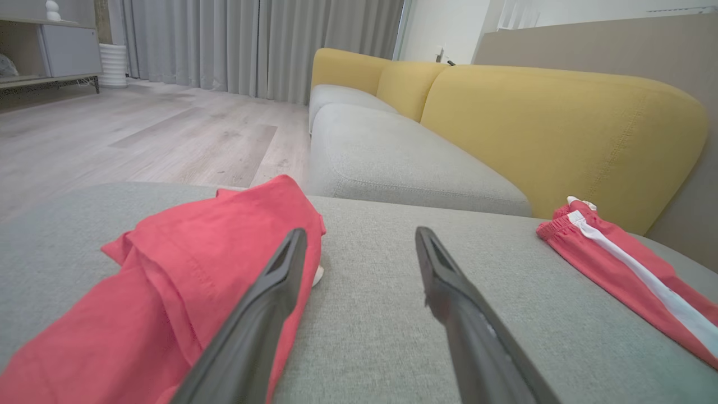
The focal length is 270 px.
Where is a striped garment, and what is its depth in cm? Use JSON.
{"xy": [616, 264], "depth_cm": 29.5}
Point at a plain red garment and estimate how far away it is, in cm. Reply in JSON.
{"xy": [185, 264], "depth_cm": 14.8}
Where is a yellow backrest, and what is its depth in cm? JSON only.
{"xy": [561, 141], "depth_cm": 70.9}
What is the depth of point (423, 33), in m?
2.419
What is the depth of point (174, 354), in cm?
13.8
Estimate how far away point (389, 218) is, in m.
0.367
